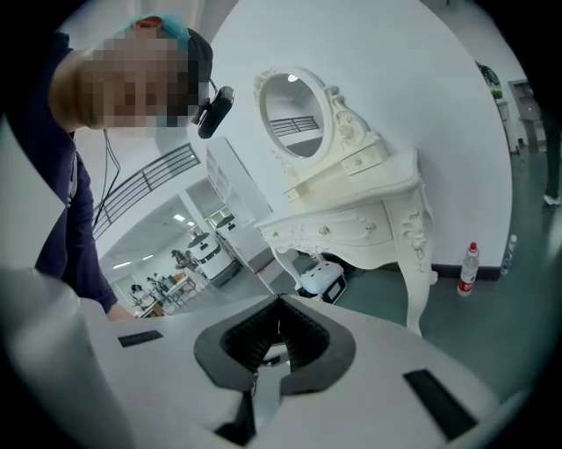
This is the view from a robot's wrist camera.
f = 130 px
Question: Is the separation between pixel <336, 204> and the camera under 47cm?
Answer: yes

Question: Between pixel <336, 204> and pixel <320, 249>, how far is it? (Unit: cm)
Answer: about 28.0cm

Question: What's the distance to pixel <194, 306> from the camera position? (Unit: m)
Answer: about 2.176m

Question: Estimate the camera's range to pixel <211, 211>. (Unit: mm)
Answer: about 3805mm

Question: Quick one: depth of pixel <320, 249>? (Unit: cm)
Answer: about 55.2cm

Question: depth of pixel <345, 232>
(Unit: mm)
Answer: about 368mm

